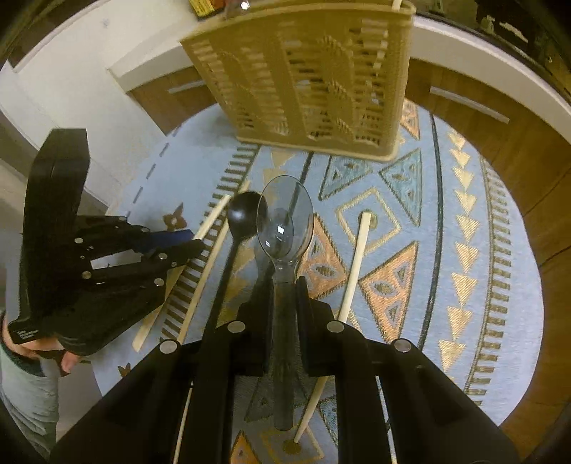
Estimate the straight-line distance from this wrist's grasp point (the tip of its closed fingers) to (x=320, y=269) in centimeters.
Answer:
4.7

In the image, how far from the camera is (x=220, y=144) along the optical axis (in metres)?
0.252

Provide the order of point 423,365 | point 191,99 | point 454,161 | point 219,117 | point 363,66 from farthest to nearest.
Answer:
point 191,99 → point 219,117 → point 454,161 → point 363,66 → point 423,365

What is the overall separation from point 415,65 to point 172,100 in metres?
0.473

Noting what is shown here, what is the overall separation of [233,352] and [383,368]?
5.6 centimetres

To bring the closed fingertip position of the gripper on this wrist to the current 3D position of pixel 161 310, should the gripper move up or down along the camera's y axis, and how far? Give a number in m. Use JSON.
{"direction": "down", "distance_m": 0.042}

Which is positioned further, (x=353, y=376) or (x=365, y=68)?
(x=365, y=68)

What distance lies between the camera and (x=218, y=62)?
136 mm

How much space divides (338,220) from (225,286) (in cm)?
11.1

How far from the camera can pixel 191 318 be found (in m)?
0.177

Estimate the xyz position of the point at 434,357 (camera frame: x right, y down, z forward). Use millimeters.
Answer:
(113, 94, 118)

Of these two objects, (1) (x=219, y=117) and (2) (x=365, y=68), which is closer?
(2) (x=365, y=68)

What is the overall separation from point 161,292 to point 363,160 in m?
0.202

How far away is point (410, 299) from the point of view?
14.1 centimetres

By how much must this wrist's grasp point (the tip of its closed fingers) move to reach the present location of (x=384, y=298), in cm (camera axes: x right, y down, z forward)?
(7.3, 1.3, 1.8)

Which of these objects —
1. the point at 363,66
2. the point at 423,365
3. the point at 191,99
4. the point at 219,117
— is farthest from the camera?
the point at 191,99

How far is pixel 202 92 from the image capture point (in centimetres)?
34.7

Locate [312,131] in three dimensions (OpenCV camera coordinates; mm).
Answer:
(25, -94, 189)

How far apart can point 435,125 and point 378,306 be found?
213 mm

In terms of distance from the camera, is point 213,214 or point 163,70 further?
point 163,70

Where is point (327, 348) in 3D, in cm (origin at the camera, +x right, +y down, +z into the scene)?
(1.5, 4.3, 7.2)

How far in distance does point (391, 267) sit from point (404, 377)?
0.373 ft

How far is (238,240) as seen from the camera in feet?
0.636

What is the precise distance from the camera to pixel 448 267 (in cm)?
14.0

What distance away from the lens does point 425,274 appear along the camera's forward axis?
0.473 ft

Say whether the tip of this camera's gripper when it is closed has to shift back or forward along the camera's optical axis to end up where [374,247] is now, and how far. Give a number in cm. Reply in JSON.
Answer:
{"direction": "forward", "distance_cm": 3.3}

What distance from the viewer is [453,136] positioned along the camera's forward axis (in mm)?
179
